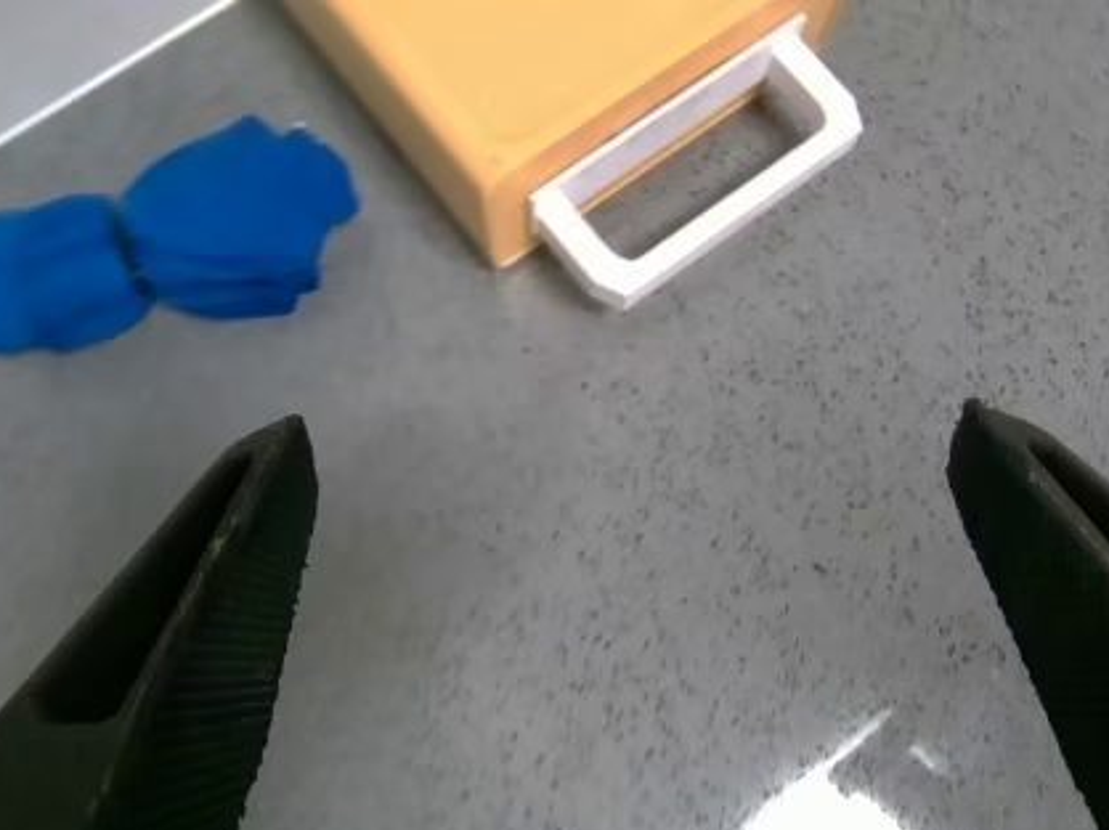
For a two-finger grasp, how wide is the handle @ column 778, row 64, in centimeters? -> 6.1 centimeters
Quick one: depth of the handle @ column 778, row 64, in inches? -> 14.9 inches
